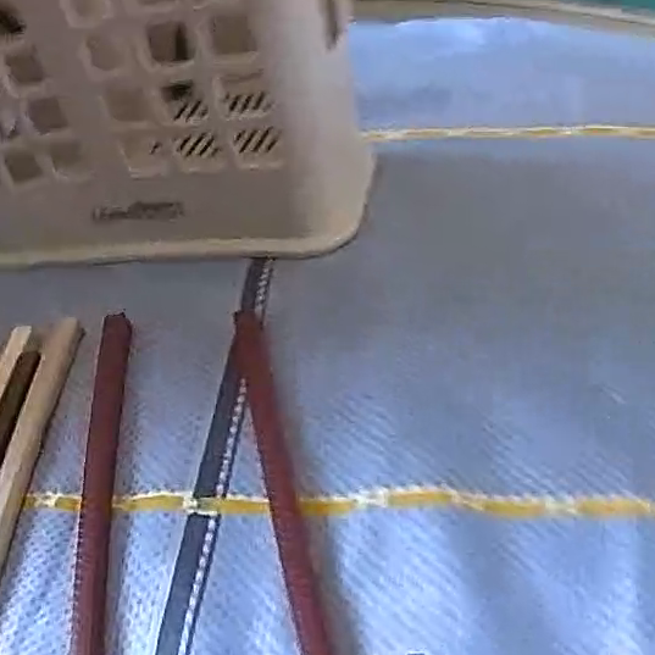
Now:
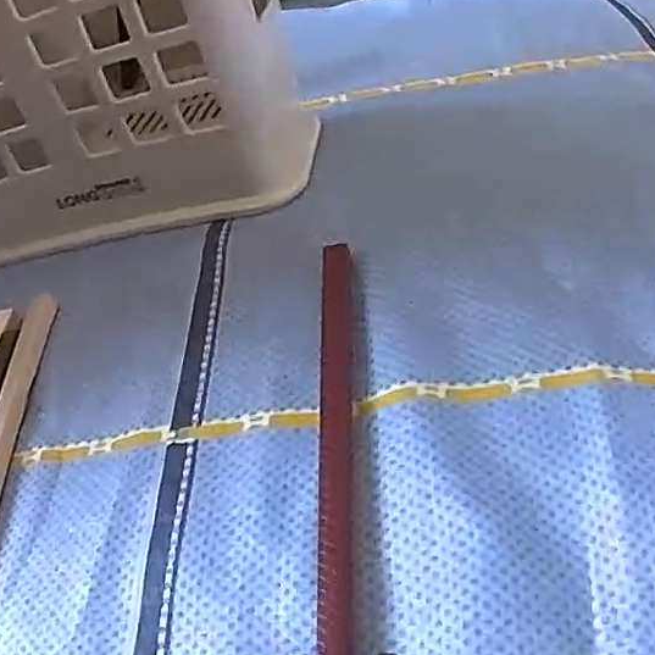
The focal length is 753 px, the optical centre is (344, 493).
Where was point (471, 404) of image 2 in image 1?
[505, 520]
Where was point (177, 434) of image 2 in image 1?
[199, 504]
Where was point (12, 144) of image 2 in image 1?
[51, 147]
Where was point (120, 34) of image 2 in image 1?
[180, 52]
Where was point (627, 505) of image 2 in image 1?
[645, 652]
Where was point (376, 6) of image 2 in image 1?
[446, 32]
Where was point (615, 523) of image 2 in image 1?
out of view
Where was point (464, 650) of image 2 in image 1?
out of view
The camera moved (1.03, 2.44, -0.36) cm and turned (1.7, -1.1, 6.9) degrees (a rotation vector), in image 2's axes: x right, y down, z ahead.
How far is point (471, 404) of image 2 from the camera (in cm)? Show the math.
In image 1: (505, 520)
Lens distortion: small
Without the rotation = (505, 520) rotated by (-1.7, 1.1, -6.9) degrees = (524, 522)
Disparity in y = 522 − 404 = 118 px
Pixels from centre = 522 − 493 = 29 px
Depth = (focal length × move down − pixels from centre × move ahead) ÷ disparity = (753 × 2.44 − 29 × (-0.36)) ÷ 118 = (1837.32 − (-10.44)) ÷ 118 = 1847.76 ÷ 118 = 15.7 cm
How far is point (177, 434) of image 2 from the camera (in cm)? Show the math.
In image 1: (199, 504)
Lens distortion: small
Without the rotation = (199, 504) rotated by (-1.7, 1.1, -6.9) degrees = (217, 543)
Disparity in y = 543 − 434 = 109 px
Pixels from centre = 543 − 493 = 50 px
Depth = (focal length × move down − pixels from centre × move ahead) ÷ disparity = (753 × 2.44 − 50 × (-0.36)) ÷ 109 = (1837.32 − (-18)) ÷ 109 = 1855.32 ÷ 109 = 17.0 cm
